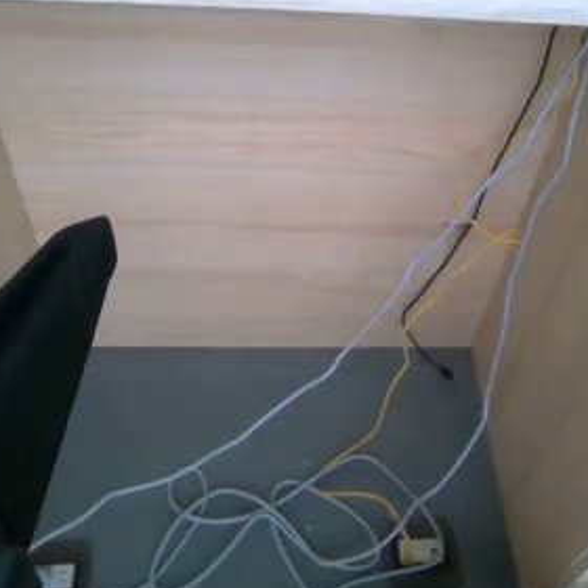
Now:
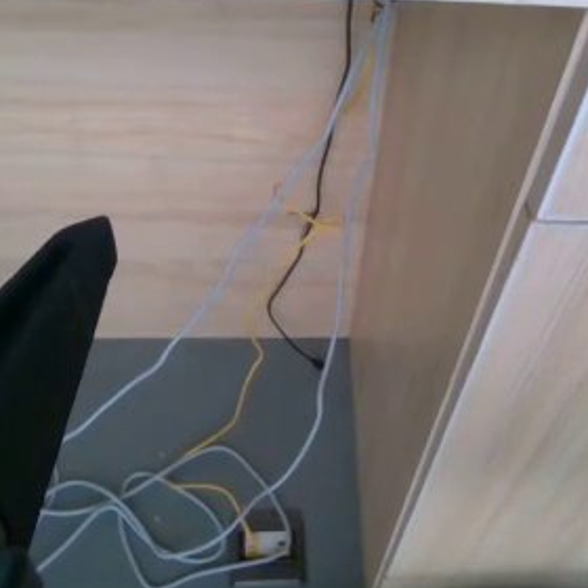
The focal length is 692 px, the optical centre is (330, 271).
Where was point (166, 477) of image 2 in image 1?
[314, 485]
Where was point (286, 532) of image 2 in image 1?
[438, 540]
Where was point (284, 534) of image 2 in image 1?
[436, 542]
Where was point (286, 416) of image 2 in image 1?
[422, 425]
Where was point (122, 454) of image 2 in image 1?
[267, 463]
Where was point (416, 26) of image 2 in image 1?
out of view
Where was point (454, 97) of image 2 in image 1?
out of view
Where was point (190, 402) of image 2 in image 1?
[326, 411]
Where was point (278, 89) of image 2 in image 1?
[465, 106]
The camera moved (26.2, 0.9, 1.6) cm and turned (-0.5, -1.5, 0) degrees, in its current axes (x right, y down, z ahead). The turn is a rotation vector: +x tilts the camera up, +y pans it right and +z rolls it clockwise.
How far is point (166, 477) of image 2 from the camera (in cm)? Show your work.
Match in image 1: (314, 485)
Lens distortion: small
Corrected for the turn = (314, 485) rotated by (0.5, 1.5, 0) degrees = (332, 478)
Parallax in x = 332 - 166 = 166 px
Pixels from centre = 332 - 330 = 2 px
Depth = (focal length × move right - pixels from centre × move ahead) / parallax = (692 × 26.2 - 2 × 1.6) / 166 = (18130.4 - 3.2) / 166 = 18127.2 / 166 = 109.2 cm
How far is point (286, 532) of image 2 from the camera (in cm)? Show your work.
Match in image 1: (438, 540)
Lens distortion: small
Corrected for the turn = (438, 540) rotated by (0.5, 1.5, 0) degrees = (456, 534)
Parallax in x = 456 - 286 = 170 px
Pixels from centre = 456 - 330 = 126 px
Depth = (focal length × move right - pixels from centre × move ahead) / parallax = (692 × 26.2 - 126 × 1.6) / 170 = (18130.4 - 201.6) / 170 = 17928.8 / 170 = 105.5 cm
